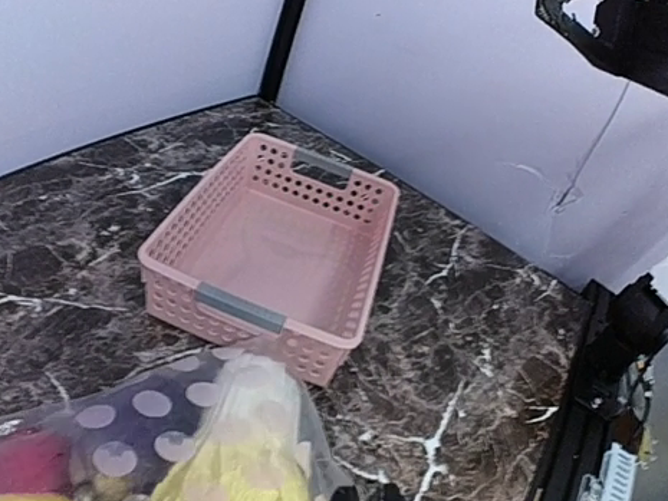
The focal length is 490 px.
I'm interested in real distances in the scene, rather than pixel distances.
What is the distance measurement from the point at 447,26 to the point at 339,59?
0.220 m

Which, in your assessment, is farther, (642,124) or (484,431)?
(642,124)

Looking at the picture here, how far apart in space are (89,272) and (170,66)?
0.401 metres

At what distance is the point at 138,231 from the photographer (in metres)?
0.546

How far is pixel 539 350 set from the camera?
1.948 ft

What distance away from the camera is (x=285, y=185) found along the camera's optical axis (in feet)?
2.153

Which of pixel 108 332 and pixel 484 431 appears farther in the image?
pixel 484 431

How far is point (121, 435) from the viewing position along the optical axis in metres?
0.272

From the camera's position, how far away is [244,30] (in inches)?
32.25

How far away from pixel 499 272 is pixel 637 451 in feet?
1.076

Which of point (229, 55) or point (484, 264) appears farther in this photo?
point (229, 55)

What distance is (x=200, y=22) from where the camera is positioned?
718 millimetres

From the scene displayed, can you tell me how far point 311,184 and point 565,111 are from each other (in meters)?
0.416

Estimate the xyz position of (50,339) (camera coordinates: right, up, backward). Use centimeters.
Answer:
(-26.4, -8.3, -40.4)

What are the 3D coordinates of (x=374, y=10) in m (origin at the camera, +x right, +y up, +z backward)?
(0.068, 0.424, -0.800)

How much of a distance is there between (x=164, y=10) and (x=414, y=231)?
0.502 m

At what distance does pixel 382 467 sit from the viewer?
41.3 centimetres

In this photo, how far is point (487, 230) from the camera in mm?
853

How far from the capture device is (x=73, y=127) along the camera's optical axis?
0.626 metres

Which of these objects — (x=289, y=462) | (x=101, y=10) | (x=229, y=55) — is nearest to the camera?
(x=289, y=462)

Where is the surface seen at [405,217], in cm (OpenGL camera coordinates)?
(10.9, 5.0, -74.2)

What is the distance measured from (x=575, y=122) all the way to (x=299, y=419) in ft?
2.030

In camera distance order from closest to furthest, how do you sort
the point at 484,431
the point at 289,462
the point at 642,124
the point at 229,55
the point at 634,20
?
the point at 634,20
the point at 289,462
the point at 484,431
the point at 642,124
the point at 229,55
